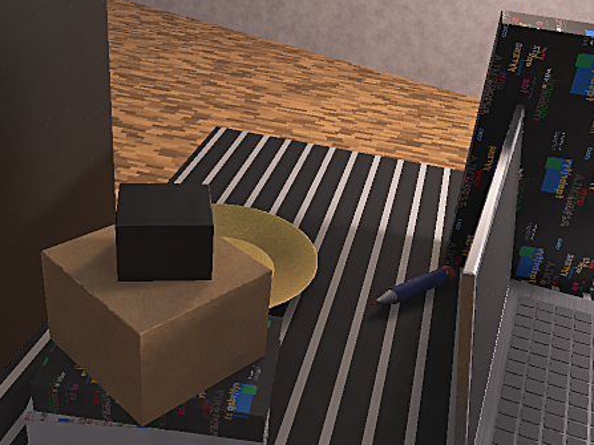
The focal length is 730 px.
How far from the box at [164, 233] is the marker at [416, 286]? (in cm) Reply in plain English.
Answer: The Euclidean distance from the marker at [416, 286] to the box at [164, 233] measures 35.0 cm.
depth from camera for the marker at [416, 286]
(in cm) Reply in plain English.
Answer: Measured from the camera, the marker at [416, 286] is 77.0 cm away.
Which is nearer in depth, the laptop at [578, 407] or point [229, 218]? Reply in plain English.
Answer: Out of the laptop at [578, 407] and point [229, 218], closest to the camera is the laptop at [578, 407].
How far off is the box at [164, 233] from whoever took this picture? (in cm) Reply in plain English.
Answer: From where the picture was taken, the box at [164, 233] is about 50.0 cm away.
